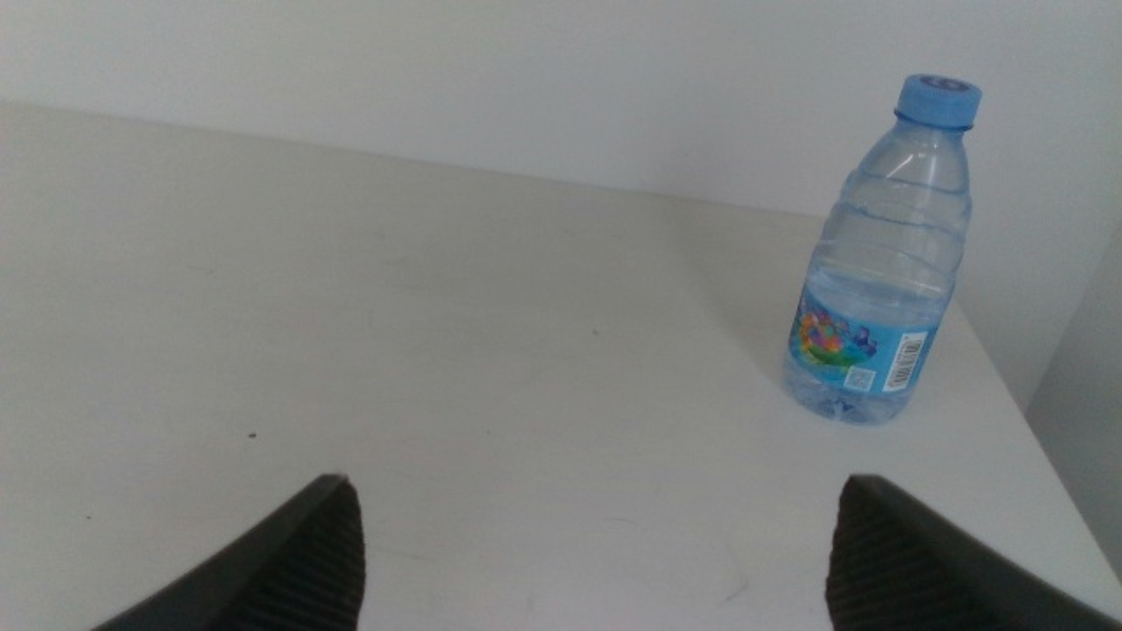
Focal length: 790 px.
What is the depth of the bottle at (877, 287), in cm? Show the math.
True span ≈ 16.6 cm
Opposite edges: (834, 417), (947, 78)
Span in pixels = √((947 − 834)² + (417 − 78)²) = 357 px
Distance = focal length × true span ÷ span in pixels = 790 × 16.6 ÷ 357 = 36.7 cm
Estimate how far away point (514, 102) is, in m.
0.614
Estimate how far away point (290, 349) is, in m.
0.415
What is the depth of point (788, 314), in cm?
49.7
